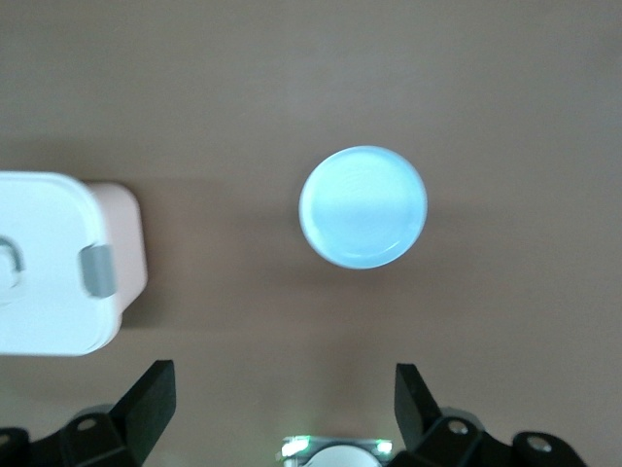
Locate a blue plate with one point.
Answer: (362, 206)
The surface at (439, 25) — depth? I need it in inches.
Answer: 20
